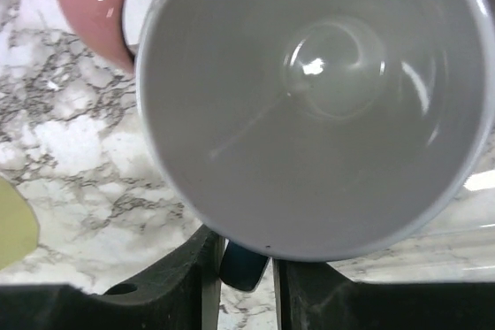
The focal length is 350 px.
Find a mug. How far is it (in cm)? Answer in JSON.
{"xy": [317, 102], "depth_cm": 15.0}
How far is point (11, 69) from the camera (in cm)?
23.2
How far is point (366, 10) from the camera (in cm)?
12.1
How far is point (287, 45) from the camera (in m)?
0.139
